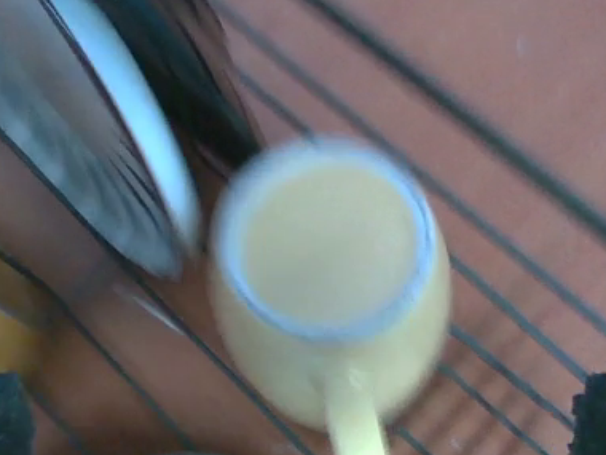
(1) Let me know the depth of the spot at pixel <69, 337>.
Solution: Its depth is about 0.278 m.
(2) Check which of the cream-yellow mug at <327, 270> and the spot at pixel <275, 117> is farther from the camera.
Solution: Looks like the spot at pixel <275, 117>.
(3) Answer this for the image: the spot at pixel <190, 372> closer to the camera than the spot at pixel <385, 225>? Write 1 for yes and 0 for no.
Solution: 0
